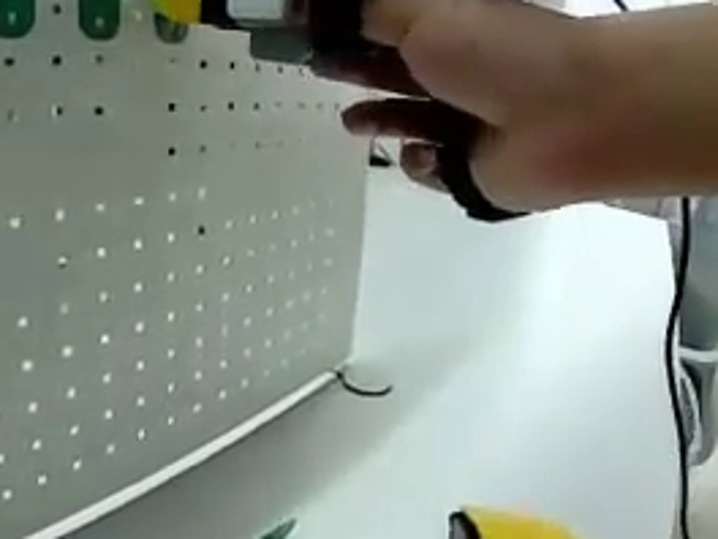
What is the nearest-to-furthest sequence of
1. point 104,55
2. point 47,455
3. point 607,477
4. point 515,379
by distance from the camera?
1. point 104,55
2. point 47,455
3. point 607,477
4. point 515,379

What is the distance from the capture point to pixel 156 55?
11.33 inches

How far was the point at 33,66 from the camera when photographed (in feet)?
0.734

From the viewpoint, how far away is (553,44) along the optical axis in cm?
17.5

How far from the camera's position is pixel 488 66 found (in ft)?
0.603

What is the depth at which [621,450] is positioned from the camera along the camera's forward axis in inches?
19.01

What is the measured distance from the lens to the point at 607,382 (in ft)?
2.010

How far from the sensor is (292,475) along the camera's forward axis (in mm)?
410

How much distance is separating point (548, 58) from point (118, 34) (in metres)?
0.211

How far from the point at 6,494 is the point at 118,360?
0.345 ft

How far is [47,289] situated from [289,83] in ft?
0.752

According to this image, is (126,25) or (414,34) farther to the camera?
(126,25)

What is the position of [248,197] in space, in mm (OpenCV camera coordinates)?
(-74, -49, 386)

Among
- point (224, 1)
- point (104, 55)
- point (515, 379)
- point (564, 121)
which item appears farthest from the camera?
point (515, 379)

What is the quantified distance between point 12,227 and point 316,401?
34.0 cm

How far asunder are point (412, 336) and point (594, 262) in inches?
24.13

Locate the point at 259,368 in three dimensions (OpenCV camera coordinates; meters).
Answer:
(-0.077, 0.079, 0.449)

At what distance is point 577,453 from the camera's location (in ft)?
1.557

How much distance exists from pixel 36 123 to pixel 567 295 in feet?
2.732

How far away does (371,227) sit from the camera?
1.197 metres

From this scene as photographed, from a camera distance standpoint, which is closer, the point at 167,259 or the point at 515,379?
the point at 167,259

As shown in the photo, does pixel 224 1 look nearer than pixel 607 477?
Yes

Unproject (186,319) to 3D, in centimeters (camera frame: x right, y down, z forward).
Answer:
(-11.1, 3.3, 36.0)
